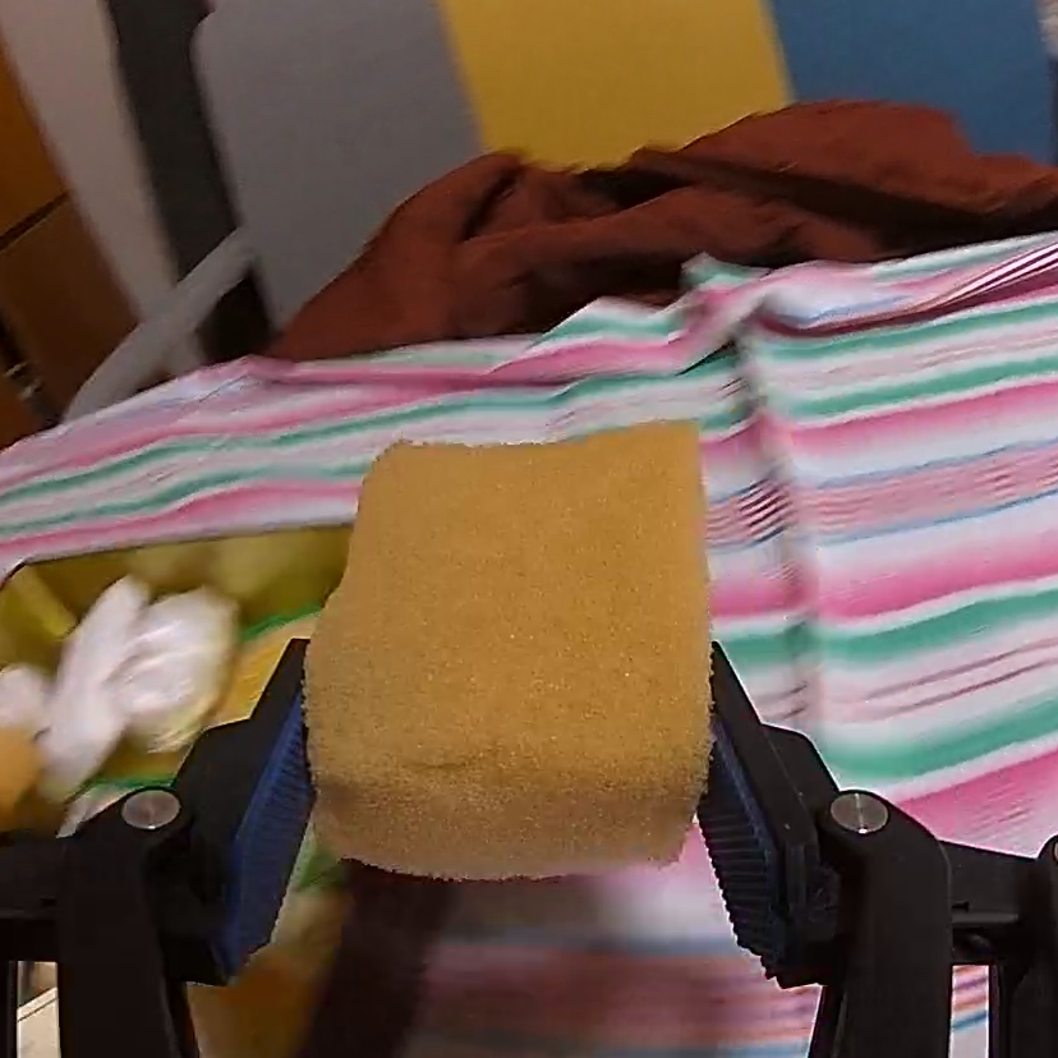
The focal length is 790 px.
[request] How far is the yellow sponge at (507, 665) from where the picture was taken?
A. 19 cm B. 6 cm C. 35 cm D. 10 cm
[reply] D
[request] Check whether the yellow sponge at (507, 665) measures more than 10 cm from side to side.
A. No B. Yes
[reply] A
